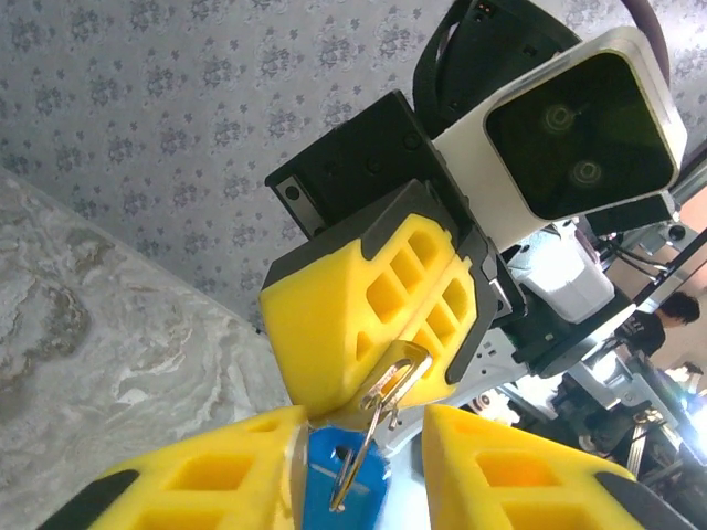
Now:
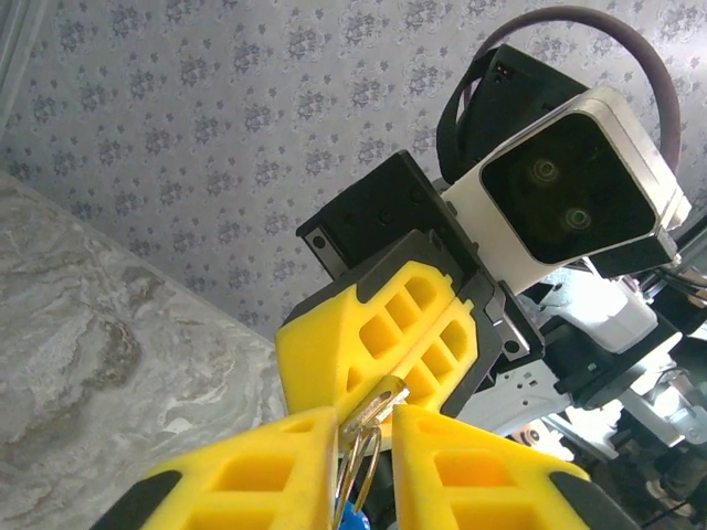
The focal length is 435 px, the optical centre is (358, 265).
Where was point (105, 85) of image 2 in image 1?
[40, 22]
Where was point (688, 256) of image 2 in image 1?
[637, 234]
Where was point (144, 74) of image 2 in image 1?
[87, 13]
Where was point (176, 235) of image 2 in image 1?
[126, 196]
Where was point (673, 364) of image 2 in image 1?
[612, 334]
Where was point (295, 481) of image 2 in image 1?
on the gripper
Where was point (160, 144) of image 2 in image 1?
[107, 94]
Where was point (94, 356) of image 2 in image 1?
[37, 324]
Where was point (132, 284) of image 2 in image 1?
[77, 247]
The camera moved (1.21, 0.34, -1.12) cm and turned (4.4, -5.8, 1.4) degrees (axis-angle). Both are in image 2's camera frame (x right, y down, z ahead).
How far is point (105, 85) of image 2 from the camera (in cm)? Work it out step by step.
Same point in image 1: (40, 22)
Lens distortion: small
Corrected for the turn = (40, 22) rotated by (-4.4, 5.8, -1.4) degrees = (108, 84)
Shift in x = 108 - 105 = 3 px, too small to triangulate
Depth ≈ 67.3 cm
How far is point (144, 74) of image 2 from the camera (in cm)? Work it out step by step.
Same point in image 1: (87, 13)
Lens distortion: small
Corrected for the turn = (87, 13) rotated by (-4.4, 5.8, -1.4) degrees = (148, 73)
Shift in x = 148 - 144 = 4 px, too small to triangulate
Depth ≈ 66.2 cm
